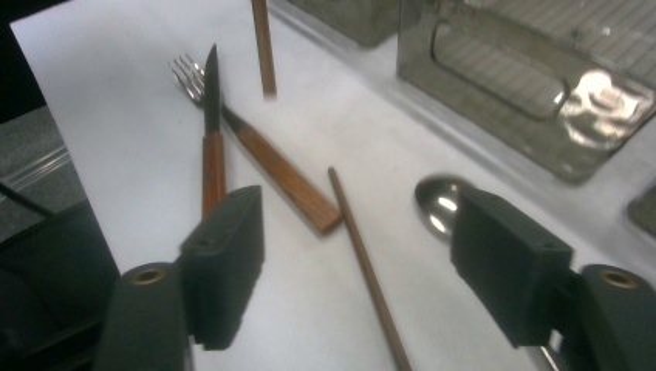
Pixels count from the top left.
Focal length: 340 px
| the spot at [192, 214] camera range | 21.6 cm |
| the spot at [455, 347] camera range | 16.1 cm |
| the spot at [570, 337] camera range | 6.4 cm |
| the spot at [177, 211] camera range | 21.9 cm |
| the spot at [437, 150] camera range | 22.3 cm |
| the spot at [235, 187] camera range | 22.3 cm |
